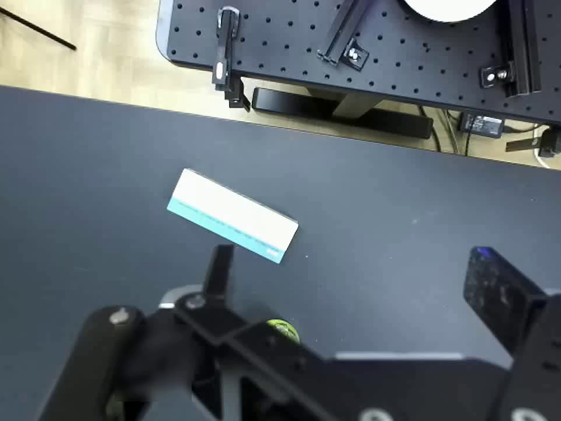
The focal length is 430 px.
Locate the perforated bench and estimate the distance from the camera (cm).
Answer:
[422,64], 64.7 cm

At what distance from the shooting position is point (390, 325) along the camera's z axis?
2.475ft

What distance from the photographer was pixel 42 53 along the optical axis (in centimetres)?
182.9

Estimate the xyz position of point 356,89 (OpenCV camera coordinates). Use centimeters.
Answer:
(11.6, -18.4, 65.5)

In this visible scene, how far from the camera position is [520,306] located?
129mm

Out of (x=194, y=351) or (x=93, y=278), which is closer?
(x=194, y=351)

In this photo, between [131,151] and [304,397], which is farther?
[131,151]

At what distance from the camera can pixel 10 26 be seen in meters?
1.821

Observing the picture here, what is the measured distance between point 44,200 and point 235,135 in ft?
1.166

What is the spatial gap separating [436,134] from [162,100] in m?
1.159

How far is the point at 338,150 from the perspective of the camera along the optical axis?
724 millimetres

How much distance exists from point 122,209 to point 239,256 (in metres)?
0.220

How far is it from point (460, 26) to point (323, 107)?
107.5 centimetres

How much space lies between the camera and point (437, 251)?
73.9 cm

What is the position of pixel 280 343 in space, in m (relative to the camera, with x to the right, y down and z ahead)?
(0.000, 0.029, 0.092)

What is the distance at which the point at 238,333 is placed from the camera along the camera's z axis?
0.095m

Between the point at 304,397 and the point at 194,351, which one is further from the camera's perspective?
the point at 194,351

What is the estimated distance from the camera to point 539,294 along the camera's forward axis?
0.426 feet
